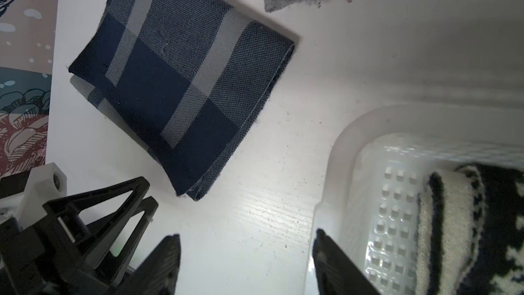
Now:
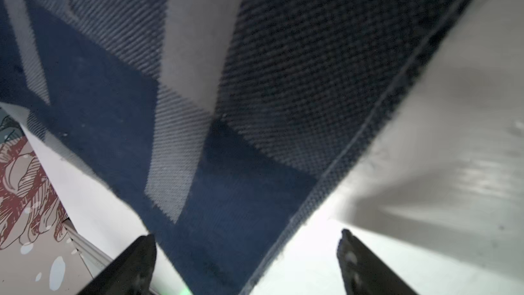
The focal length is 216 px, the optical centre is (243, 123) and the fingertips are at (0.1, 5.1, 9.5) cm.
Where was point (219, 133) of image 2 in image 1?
[208, 105]
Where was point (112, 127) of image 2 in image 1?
[154, 101]
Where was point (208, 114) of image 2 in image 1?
[206, 97]
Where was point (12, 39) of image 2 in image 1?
[113, 51]
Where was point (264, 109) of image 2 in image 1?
[226, 96]
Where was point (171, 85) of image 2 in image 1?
[195, 84]
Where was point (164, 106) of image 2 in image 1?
[188, 92]
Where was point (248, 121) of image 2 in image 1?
[220, 100]
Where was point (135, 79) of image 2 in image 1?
[179, 80]
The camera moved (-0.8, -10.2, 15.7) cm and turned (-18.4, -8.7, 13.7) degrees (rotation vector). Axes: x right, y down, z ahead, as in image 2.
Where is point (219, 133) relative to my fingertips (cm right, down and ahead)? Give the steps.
In image 1: (208, 105)
Lens distortion: small
Without the rotation = (208, 105) rotated by (18.4, 8.7, -13.7) degrees = (228, 38)
Disparity in y = 38 - 133 = -95 px
Pixels from centre = 38 - 123 = -85 px
Depth = (focal length * move down - pixels from centre * move ahead) / disparity = (216 * (-10.2) - (-85) * 15.7) / (-95) = (-2203.2 - (-1334.5)) / (-95) = -868.7 / (-95) = 9.1 cm
Right of the camera = (x - centre x) * depth / focal length = (219 - 243) * 9.1 / 216 = -1.0 cm
Down from the camera = (y - centre y) * depth / focal length = (133 - 123) * 9.1 / 216 = 0.4 cm
Offset = (right, down, depth) - fingertips = (-1.0, 0.4, 9.1) - (0.1, 5.1, 9.5) = (-1.1, -4.7, -0.4) cm
Between the fingers? no
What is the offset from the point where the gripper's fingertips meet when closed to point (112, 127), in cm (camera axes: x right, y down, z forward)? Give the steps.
In image 1: (154, 101)
Lens distortion: small, but non-square pixels can throw off triangulation
Depth by eye: about 12.6 cm
Right of the camera = (x - centre x) * depth / focal length = (112 - 243) * 12.6 / 216 = -7.6 cm
Down from the camera = (y - centre y) * depth / focal length = (127 - 123) * 12.6 / 216 = 0.2 cm
Offset = (right, down, depth) - fingertips = (-7.6, 0.2, 12.6) - (0.1, 5.1, 9.5) = (-7.7, -4.9, 3.1) cm
Between the fingers? no
